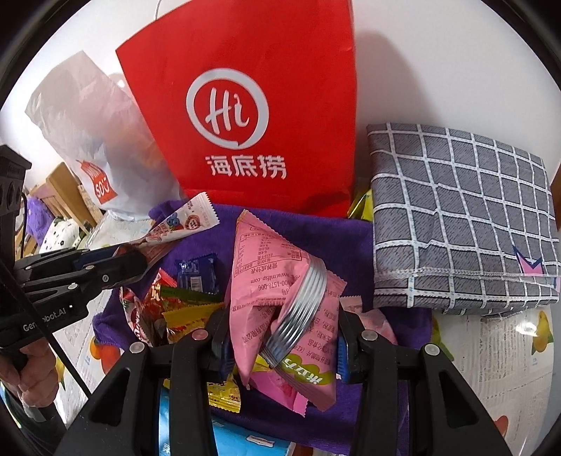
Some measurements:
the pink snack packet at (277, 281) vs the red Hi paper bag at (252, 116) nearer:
the pink snack packet
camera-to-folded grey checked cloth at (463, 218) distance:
172 millimeters
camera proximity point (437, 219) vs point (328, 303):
point (328, 303)
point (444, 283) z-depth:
146 millimeters
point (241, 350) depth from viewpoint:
76 millimeters
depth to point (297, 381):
80 millimeters
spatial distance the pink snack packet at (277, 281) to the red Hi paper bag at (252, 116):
146 millimeters
